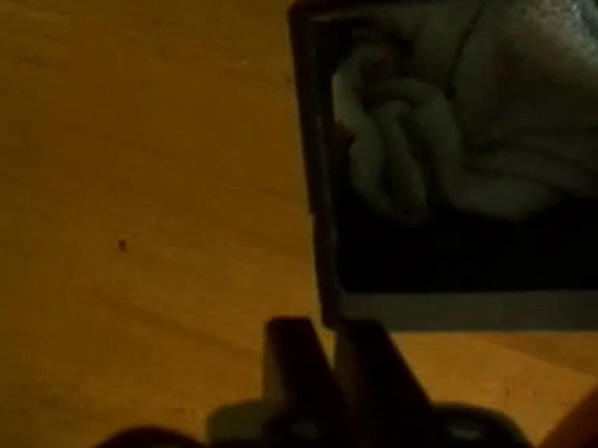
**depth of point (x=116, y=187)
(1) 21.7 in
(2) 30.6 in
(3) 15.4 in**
3

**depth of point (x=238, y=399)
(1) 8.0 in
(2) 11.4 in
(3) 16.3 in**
3

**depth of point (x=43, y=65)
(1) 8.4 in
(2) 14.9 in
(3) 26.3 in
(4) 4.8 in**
2

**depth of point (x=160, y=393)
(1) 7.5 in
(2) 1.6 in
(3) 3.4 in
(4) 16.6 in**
4

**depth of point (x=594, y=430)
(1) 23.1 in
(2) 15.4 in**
2

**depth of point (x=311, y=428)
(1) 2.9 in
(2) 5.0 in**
2

